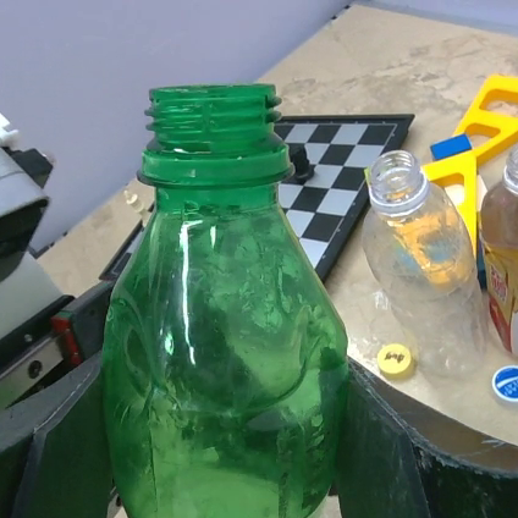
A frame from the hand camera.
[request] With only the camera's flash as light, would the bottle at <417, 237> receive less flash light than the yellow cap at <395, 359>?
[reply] no
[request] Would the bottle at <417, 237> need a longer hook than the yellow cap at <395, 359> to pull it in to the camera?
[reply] no
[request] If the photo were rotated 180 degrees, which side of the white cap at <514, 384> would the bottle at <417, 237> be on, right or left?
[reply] right
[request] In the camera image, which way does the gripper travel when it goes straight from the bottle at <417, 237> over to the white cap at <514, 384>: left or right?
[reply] right
